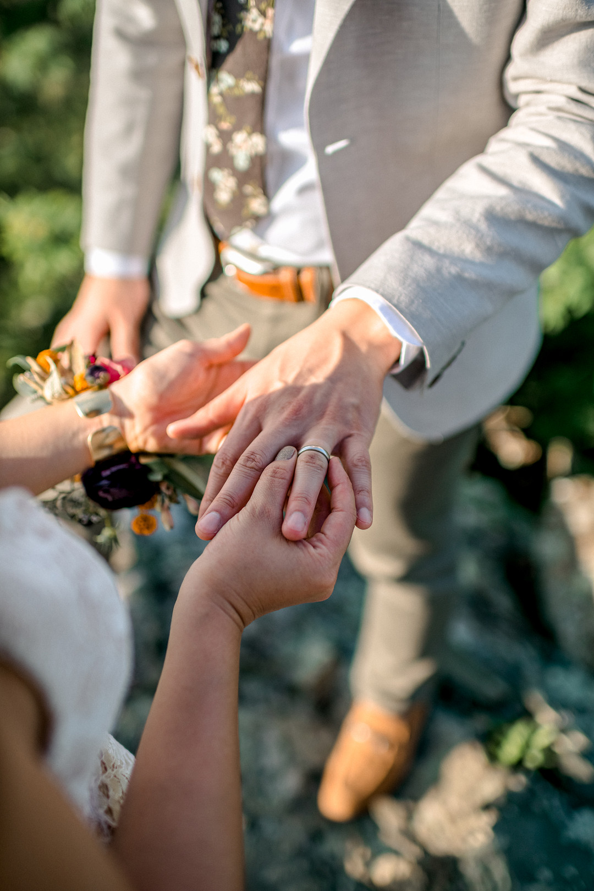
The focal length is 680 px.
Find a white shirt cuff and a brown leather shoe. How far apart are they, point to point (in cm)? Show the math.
White shirt cuff: at (389, 321), depth ≈ 52.6 cm
Brown leather shoe: at (368, 757), depth ≈ 93.3 cm
Offset across the image ≈ 52.6 cm
Depth offset = 93.3 - 52.6 = 40.7 cm
Distance = √(offset across the image² + depth offset²) = √(52.6² + 40.7²) = 66.5 cm
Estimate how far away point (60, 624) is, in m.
0.335
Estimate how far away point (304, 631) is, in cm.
113.2
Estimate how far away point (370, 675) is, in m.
0.948
